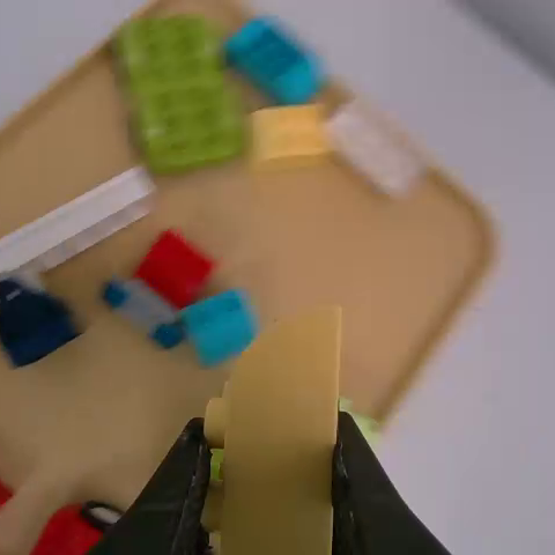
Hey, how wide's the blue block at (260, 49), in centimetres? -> 3.6
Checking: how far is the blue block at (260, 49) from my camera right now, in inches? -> 10.6
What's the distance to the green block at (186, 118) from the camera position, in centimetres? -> 25.2
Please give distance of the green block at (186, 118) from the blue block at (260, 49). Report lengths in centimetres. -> 6.7
